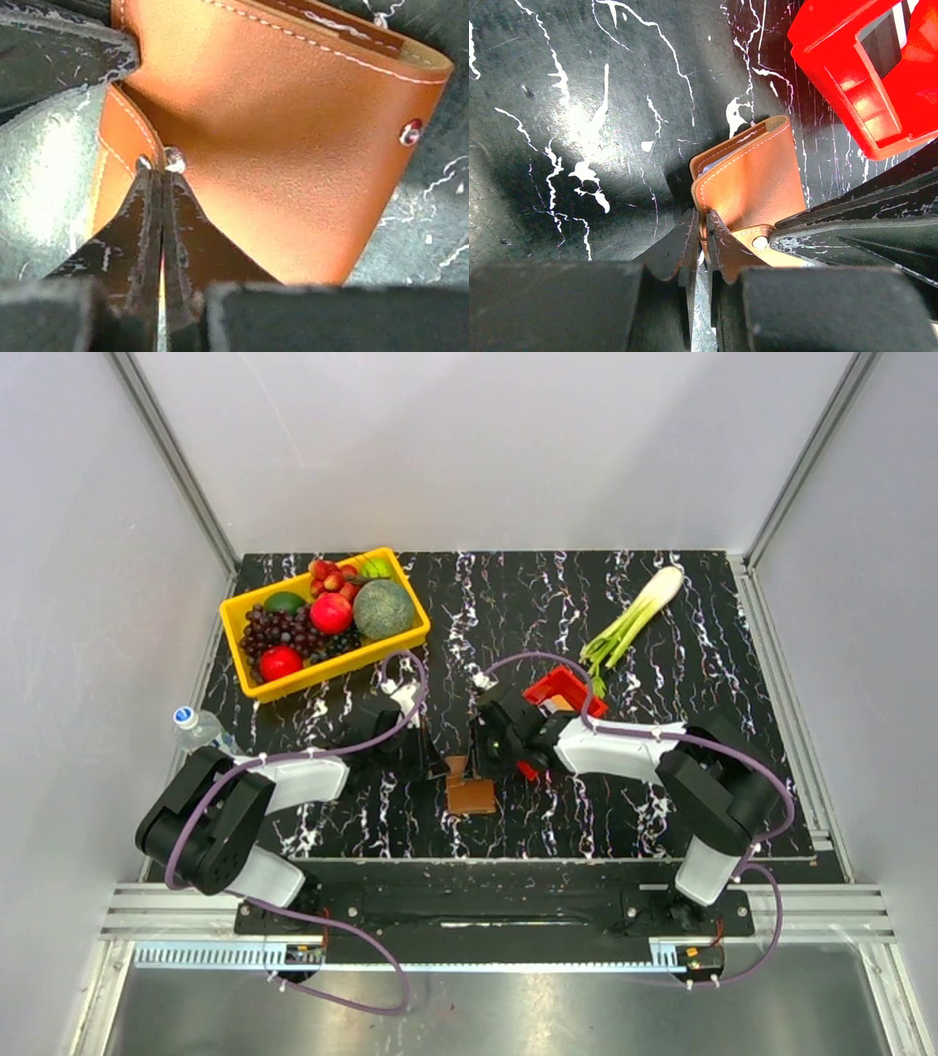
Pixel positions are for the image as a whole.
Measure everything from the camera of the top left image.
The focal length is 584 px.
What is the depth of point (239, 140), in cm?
14.7
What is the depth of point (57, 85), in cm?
14.7
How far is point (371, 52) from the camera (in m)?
0.123
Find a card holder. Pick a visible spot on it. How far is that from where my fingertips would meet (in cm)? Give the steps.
Where the fingertips would meet: pixel (163, 189), depth ~ 14.9 cm
Card holder: pixel (285, 146), depth ~ 14.1 cm
Ahead = object depth - fingertip depth = 14.1 - 14.9 = -0.8 cm
Right of the fingertips ~ 3.0 cm
Down from the fingertips ~ -1.1 cm
Straight-line distance = sqrt(ahead**2 + right**2 + down**2) = sqrt((-0.8)**2 + 3.0**2 + (-1.1)**2) = 3.3 cm
